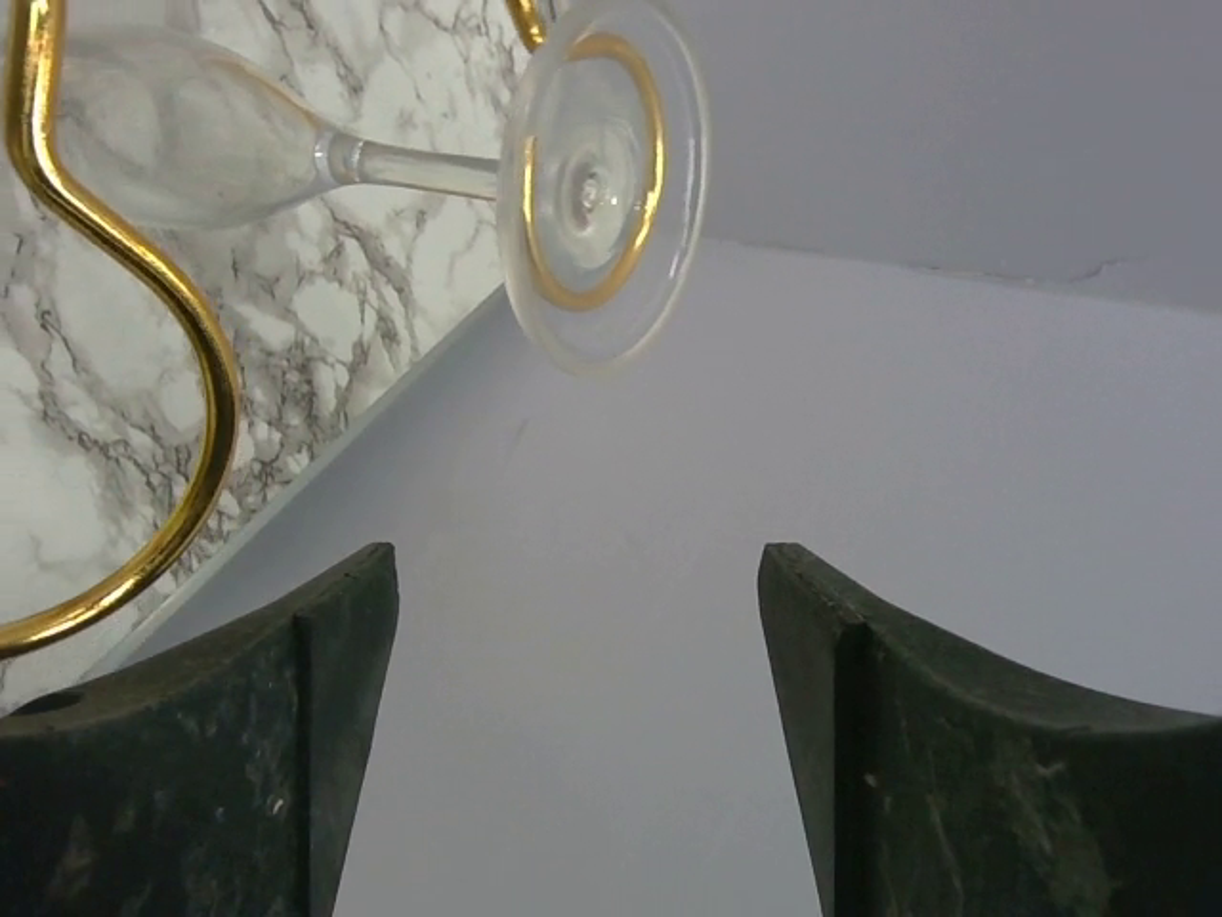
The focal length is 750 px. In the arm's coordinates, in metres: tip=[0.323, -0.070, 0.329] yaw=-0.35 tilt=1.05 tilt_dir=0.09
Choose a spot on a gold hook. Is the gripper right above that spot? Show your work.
Gold hook: pixel (35, 39)
Going straight down, the gripper lands: left of the picture
Error right in the picture ≈ -0.061 m, ignoring height (the point only appears right of the landing spot because of the viewpoint)
Error up in the picture ≈ 0.089 m
Picture right, in the arm's axes = (cos(yaw), sin(yaw)) = (cos(-0.35), sin(-0.35)) = (0.939, -0.343)
Picture up, in the arm's axes = (-sin(yaw), cos(yaw)) = (0.343, 0.939)
Move = error right · picture right + error up · picture up = -0.061 · (0.939, -0.343) + 0.089 · (0.343, 0.939) = (-0.027, 0.104) m
Goal = tip + move = (0.323, -0.070) + (-0.027, 0.104) = (0.296, 0.034) m
Length of the move = √((-0.027)² + 0.104²) = 0.107 m
Lined up (within 0.02 m)? 0.107 ≥ 0.02, so no
